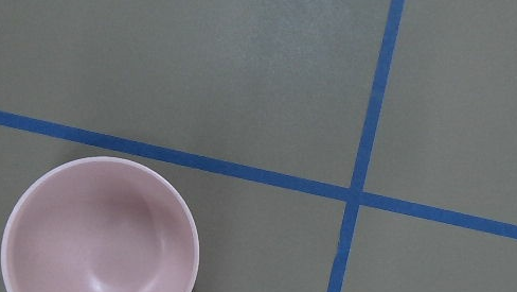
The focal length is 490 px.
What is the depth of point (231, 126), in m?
0.371
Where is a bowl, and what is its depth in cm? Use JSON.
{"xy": [100, 250], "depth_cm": 36.2}
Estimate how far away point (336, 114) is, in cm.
37.3
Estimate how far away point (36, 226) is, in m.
0.325
